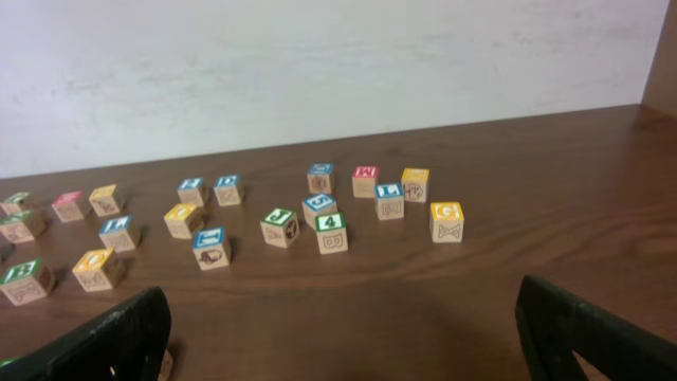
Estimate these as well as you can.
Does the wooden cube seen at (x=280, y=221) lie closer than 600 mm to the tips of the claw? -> yes
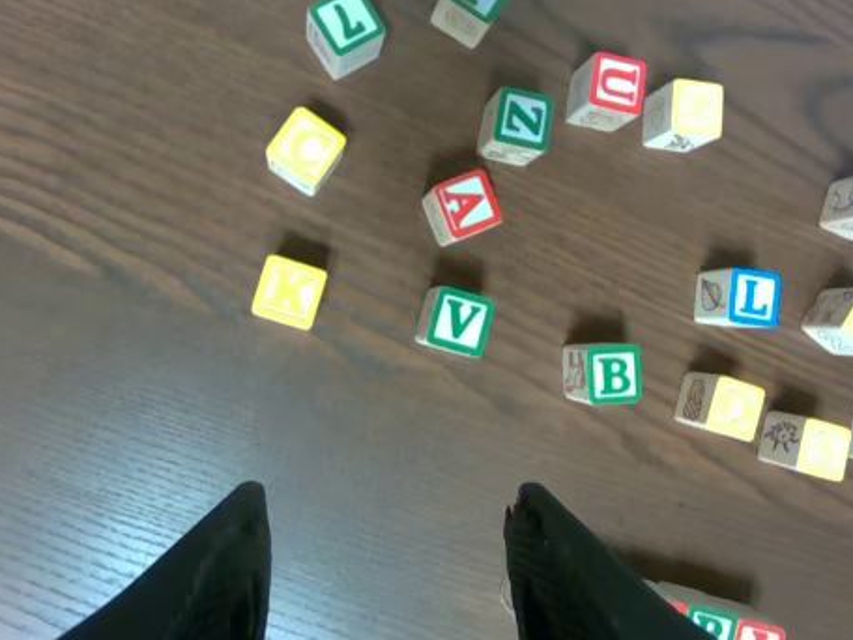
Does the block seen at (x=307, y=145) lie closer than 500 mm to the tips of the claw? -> yes
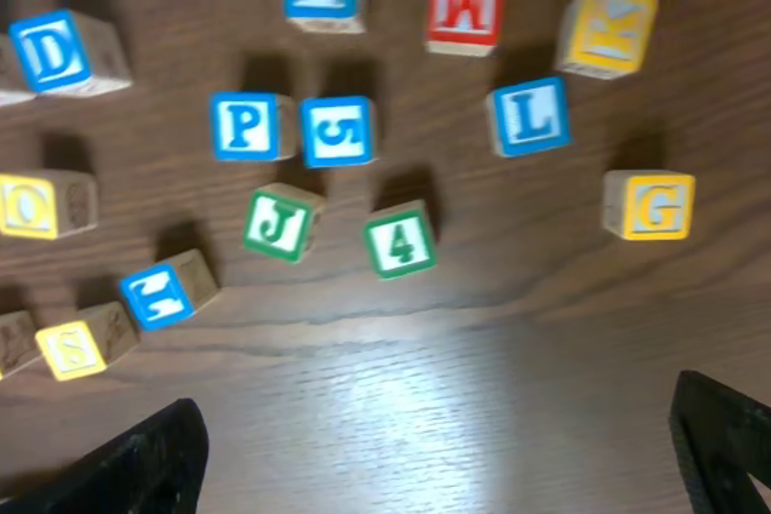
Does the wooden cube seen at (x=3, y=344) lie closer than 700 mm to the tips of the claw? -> yes
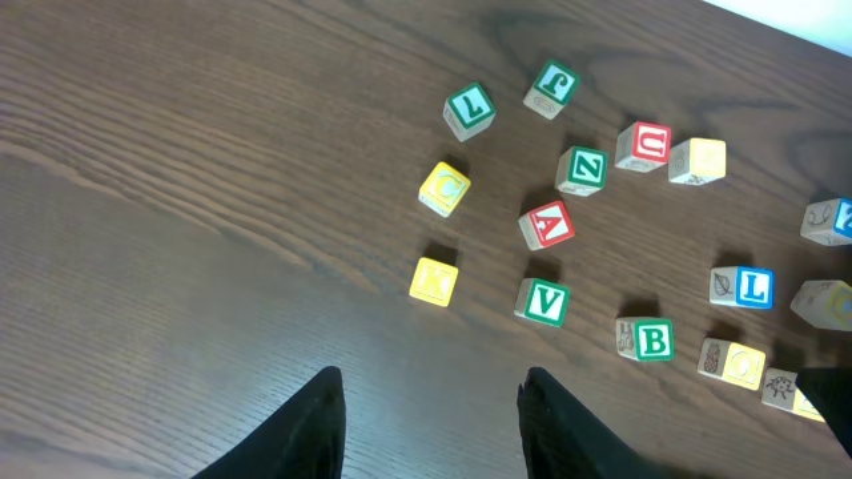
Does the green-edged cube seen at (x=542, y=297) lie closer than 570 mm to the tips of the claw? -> yes
